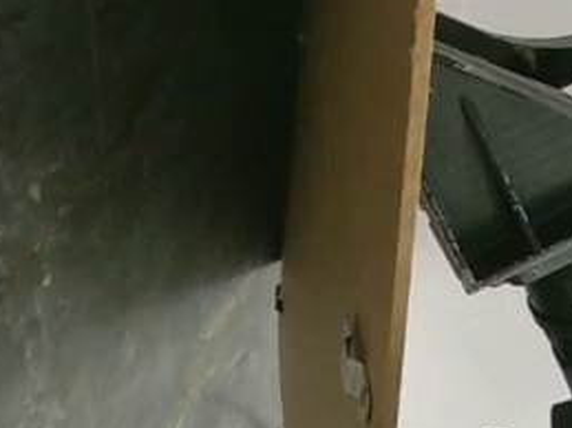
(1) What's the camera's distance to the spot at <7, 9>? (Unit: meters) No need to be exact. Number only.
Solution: 0.22
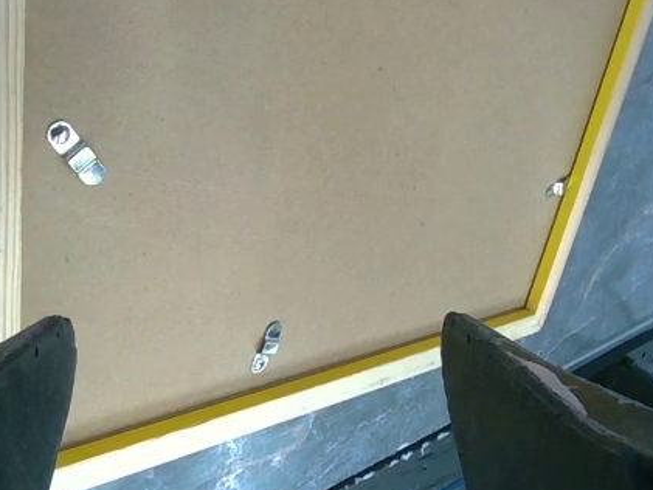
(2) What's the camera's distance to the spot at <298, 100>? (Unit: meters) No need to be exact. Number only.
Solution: 0.25
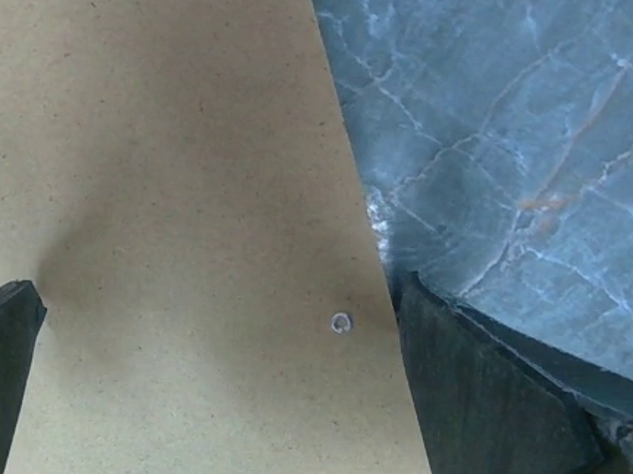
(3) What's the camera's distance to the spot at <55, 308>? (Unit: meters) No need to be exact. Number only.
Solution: 0.15
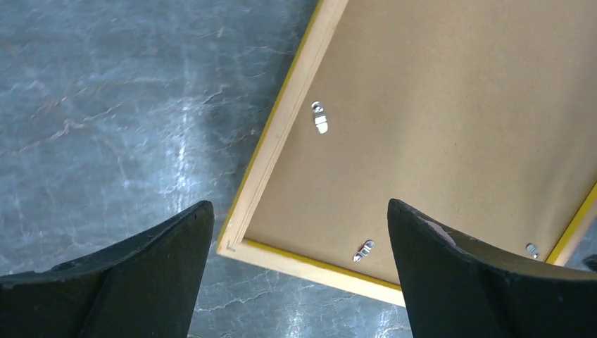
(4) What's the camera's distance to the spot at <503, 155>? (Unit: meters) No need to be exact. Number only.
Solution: 0.27
